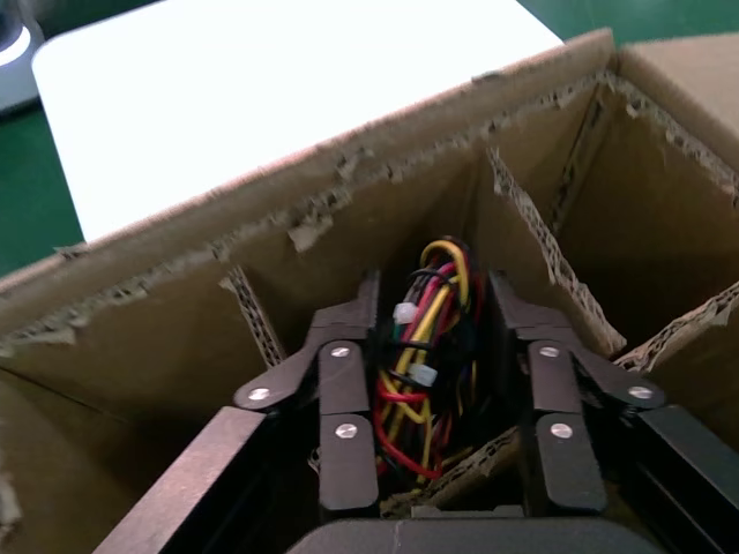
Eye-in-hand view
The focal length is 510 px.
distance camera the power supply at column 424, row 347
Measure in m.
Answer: That's 0.145 meters.
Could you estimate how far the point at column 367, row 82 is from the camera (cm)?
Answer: Somewhere near 59.8 centimeters.
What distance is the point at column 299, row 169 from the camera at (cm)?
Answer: Its depth is about 16.8 centimeters.
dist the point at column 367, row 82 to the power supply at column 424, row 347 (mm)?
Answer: About 519 millimeters.
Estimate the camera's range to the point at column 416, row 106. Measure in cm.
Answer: The camera is 17.6 centimeters from the point at column 416, row 106.
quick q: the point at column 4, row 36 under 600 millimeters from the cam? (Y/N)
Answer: N.
